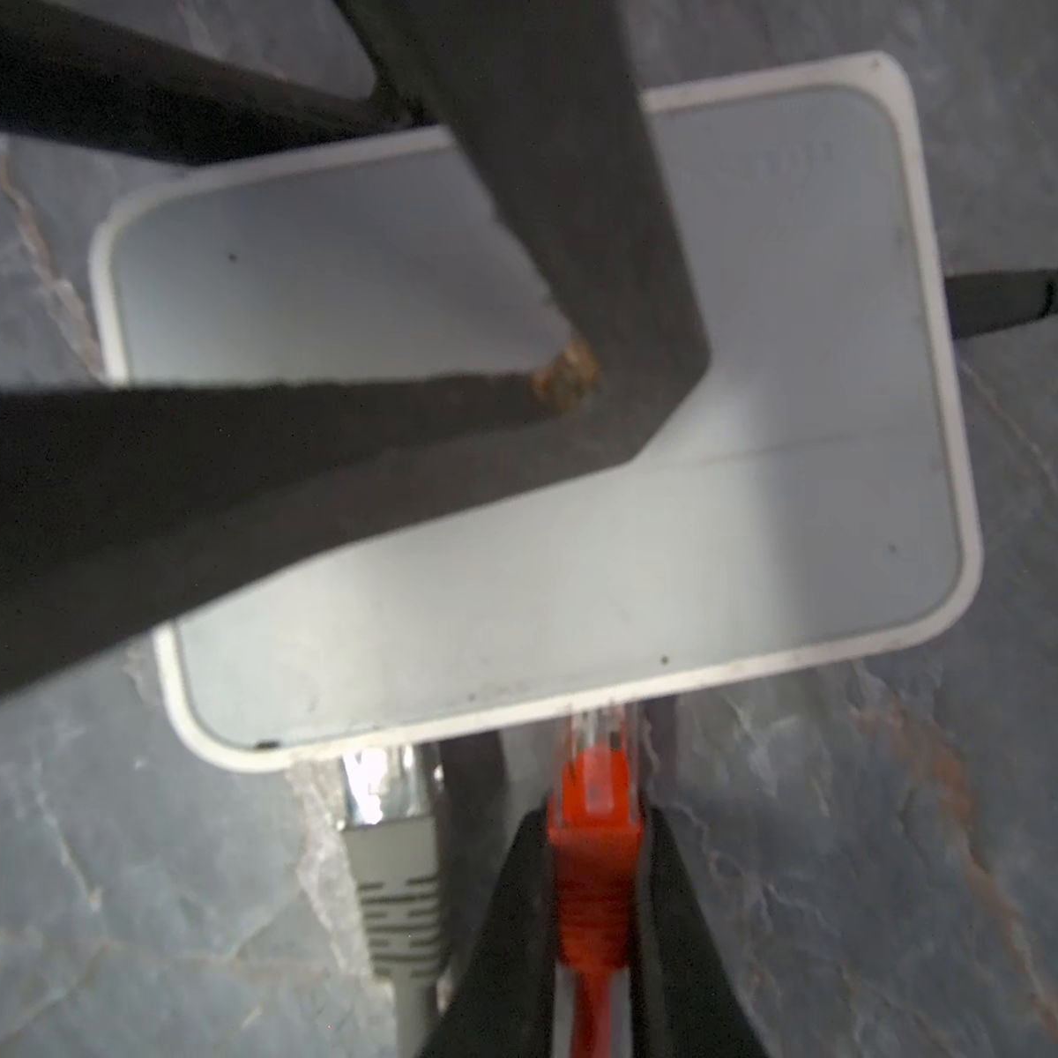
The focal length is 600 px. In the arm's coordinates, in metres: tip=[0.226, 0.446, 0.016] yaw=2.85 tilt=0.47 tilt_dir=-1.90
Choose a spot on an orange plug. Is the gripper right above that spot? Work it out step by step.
Orange plug: at (595, 770)
Spot straight below the gripper: (581, 834)
Gap right in the image ≈ 0.002 m
Gap up in the image ≈ 0.015 m
Image right, in the arm's axes = (cos(yaw), sin(yaw)) = (cos(2.85), sin(2.85)) = (-0.958, 0.287)
Image up, in the arm's axes = (-sin(yaw), cos(yaw)) = (-0.287, -0.958)
Move = gap right × image right + gap up × image up = 0.002 × (-0.958, 0.287) + 0.015 × (-0.287, -0.958) = (-0.006, -0.014) m
New position = tip + move = (0.226, 0.446) + (-0.006, -0.014) = (0.220, 0.432) m
Length of the move = √((-0.006)² + (-0.014)²) = 0.015 m
Lined up (within 0.02 m)? 0.015 < 0.02, so yes
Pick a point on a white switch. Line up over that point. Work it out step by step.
White switch: at (787, 549)
Spot straight below the gripper: (581, 834)
Gap right in the image ≈ 0.026 m
Gap up in the image ≈ 0.045 m
Image right, in the arm's axes = (cos(yaw), sin(yaw)) = (cos(2.85), sin(2.85)) = (-0.958, 0.287)
Image up, in the arm's axes = (-sin(yaw), cos(yaw)) = (-0.287, -0.958)
Move = gap right × image right + gap up × image up = 0.026 × (-0.958, 0.287) + 0.045 × (-0.287, -0.958) = (-0.038, -0.036) m
New position = tip + move = (0.226, 0.446) + (-0.038, -0.036) = (0.188, 0.410) m
Length of the move = √((-0.038)² + (-0.036)²) = 0.052 m
Already lined up (within 0.02 m)? 0.052 ≥ 0.02, so no
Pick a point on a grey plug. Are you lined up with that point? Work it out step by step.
Grey plug: at (388, 805)
Spot straight below the gripper: (581, 834)
Gap right in the image ≈ -0.030 m
Gap up in the image ≈ 0.008 m
Image right, in the arm's axes = (cos(yaw), sin(yaw)) = (cos(2.85), sin(2.85)) = (-0.958, 0.287)
Image up, in the arm's axes = (-sin(yaw), cos(yaw)) = (-0.287, -0.958)
Move = gap right × image right + gap up × image up = -0.030 × (-0.958, 0.287) + 0.008 × (-0.287, -0.958) = (0.026, -0.016) m
New position = tip + move = (0.226, 0.446) + (0.026, -0.016) = (0.252, 0.430) m
Length of the move = √(0.026² + (-0.016)²) = 0.031 m
Lined up (within 0.02 m)? 0.031 ≥ 0.02, so no
